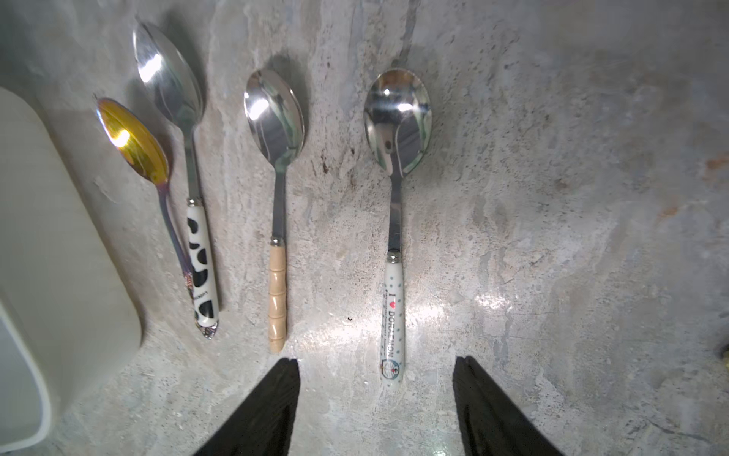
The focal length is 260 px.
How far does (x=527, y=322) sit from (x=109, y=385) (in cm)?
35.7

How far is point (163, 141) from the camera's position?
0.574 ft

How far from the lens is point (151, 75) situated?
0.475 feet

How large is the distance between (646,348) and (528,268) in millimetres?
73

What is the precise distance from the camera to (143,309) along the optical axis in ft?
0.687

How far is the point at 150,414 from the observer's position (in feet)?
0.772

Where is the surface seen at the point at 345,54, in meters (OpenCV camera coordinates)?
(-0.012, -0.088, 0.141)

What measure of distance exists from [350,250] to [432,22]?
0.123 m

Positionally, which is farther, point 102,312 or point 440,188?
point 102,312

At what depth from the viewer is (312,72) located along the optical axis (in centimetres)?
14.6

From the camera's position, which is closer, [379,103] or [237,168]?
[379,103]

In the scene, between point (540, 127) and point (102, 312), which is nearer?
point (540, 127)

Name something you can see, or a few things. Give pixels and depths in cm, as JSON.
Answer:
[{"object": "gold spoon", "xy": [131, 141], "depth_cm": 16.0}, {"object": "cow-patterned spoon", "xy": [201, 271], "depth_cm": 17.5}, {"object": "wooden-handled spoon", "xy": [277, 292], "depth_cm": 16.9}]

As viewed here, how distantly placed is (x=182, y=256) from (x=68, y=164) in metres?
0.115

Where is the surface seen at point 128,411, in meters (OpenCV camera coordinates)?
(-0.226, 0.163, 0.241)

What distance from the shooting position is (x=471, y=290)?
0.495 feet

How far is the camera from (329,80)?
0.145 metres

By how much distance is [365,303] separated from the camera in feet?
0.550
